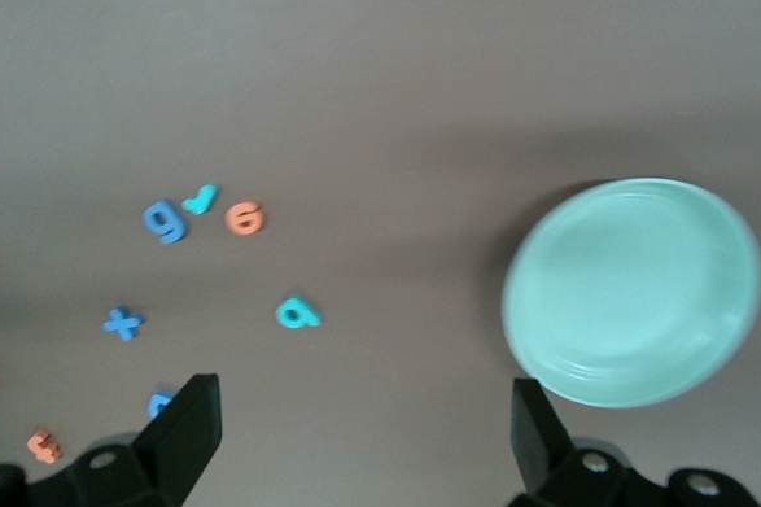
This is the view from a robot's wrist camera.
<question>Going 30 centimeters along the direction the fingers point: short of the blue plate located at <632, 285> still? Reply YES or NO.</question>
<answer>NO</answer>
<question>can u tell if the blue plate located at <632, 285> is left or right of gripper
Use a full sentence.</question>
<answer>The blue plate located at <632, 285> is positioned to the gripper's right.</answer>
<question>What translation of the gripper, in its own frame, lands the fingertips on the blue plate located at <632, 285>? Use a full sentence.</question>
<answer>Shift 20.0 centimeters to the right, 3.3 centimeters down and 24.1 centimeters forward.</answer>
